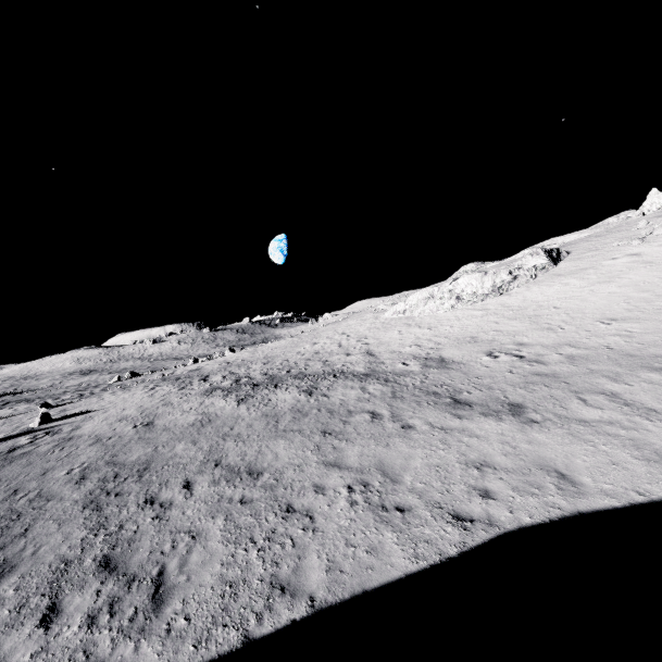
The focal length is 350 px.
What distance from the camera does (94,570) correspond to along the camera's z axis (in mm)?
7384

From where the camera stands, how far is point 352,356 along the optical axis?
24733 mm

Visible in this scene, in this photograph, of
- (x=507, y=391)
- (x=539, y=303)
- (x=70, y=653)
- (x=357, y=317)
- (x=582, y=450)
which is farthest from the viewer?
(x=357, y=317)

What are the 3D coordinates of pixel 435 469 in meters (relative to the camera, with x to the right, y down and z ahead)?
(2.85, 3.80, 9.52)

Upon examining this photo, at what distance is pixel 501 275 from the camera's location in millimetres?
28062

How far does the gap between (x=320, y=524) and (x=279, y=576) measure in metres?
1.52

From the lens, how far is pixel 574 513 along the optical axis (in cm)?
732

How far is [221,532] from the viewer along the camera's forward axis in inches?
320

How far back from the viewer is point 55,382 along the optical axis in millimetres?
78139

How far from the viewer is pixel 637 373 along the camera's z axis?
41.9ft

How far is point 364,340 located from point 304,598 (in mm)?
23486

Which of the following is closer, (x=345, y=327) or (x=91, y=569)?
(x=91, y=569)

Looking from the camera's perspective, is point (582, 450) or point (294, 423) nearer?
point (582, 450)

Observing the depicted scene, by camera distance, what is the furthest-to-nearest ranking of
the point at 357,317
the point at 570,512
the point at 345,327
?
the point at 357,317, the point at 345,327, the point at 570,512

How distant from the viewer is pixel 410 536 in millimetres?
7328

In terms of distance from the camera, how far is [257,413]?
15782mm

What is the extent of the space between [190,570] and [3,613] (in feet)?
11.3

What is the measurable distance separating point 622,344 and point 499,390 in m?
6.43

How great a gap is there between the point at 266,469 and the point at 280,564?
151 inches

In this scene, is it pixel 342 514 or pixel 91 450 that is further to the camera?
pixel 91 450

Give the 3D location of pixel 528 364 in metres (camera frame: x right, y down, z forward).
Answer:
(8.85, 1.54, 15.66)

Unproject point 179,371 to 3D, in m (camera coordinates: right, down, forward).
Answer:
(-18.55, 5.01, 42.38)

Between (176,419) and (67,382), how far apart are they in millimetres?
76378
